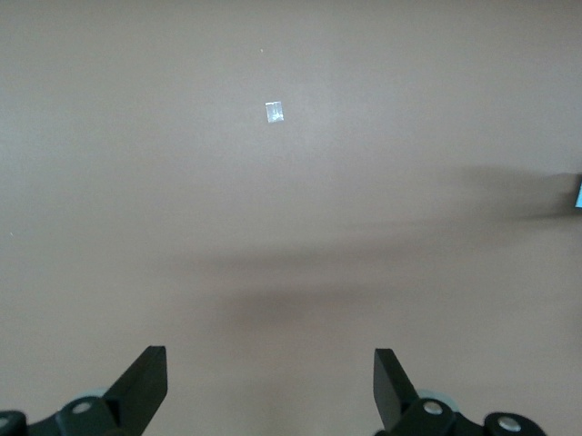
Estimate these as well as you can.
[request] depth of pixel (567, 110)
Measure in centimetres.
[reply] approximately 54.4 cm
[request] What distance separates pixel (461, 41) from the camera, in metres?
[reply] approximately 0.530 m
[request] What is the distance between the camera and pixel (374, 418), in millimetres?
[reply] approximately 631 mm
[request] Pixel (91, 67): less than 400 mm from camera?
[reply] no
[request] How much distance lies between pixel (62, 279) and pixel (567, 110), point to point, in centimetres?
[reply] approximately 86.8 cm
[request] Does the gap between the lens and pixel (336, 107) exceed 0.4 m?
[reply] yes
